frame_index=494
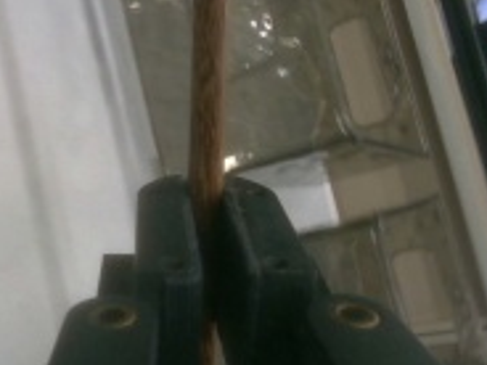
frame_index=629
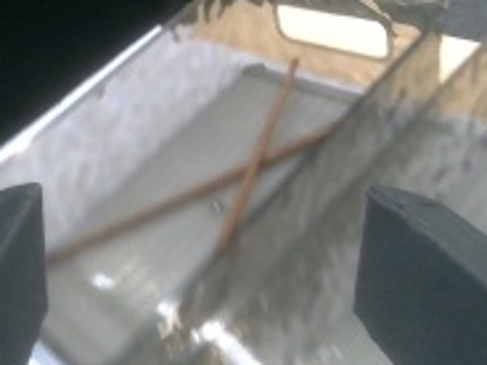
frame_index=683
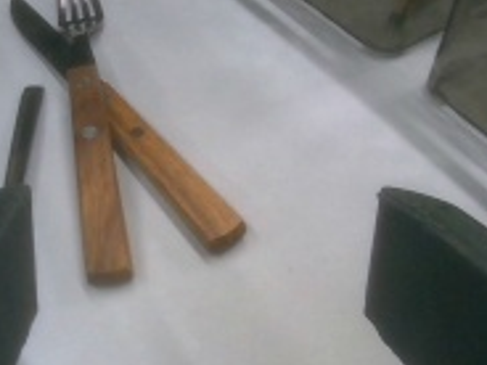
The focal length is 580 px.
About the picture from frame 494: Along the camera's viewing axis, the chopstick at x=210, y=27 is 9.1 cm out.
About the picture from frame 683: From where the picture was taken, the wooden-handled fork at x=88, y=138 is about 21.8 cm away.
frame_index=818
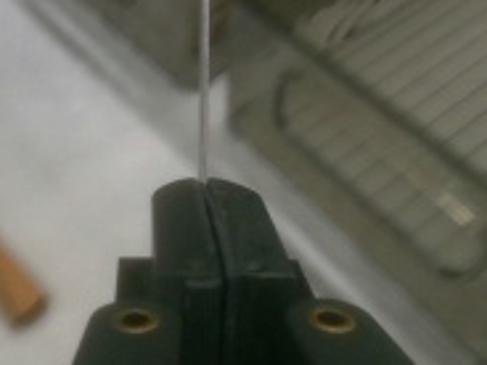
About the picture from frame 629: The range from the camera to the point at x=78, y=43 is 116.3 cm.
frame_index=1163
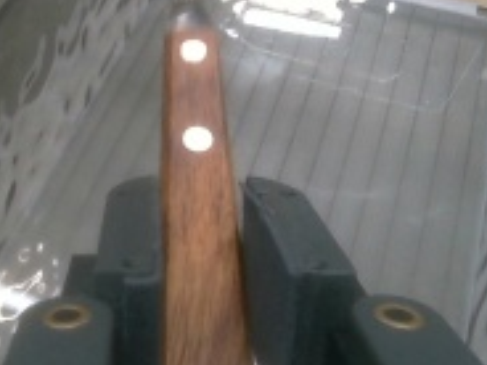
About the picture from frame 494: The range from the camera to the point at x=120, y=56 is 22.8 cm.
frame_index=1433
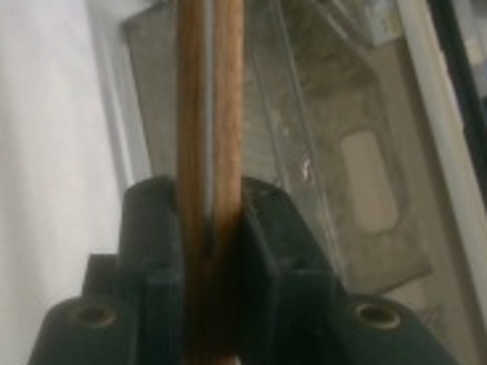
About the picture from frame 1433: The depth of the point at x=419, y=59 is 154.0 cm.
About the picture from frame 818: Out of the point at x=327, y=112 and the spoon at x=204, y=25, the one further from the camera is the spoon at x=204, y=25.
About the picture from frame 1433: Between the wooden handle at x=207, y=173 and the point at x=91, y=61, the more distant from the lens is the point at x=91, y=61.
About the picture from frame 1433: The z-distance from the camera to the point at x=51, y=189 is 19.7 cm.
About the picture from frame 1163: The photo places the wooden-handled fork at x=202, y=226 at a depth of 8.8 cm.
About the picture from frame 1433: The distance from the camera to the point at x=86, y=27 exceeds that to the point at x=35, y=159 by 5.1 cm.
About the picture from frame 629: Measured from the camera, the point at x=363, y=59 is 38.5 cm away.
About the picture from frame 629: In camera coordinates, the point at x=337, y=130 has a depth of 27.3 cm.
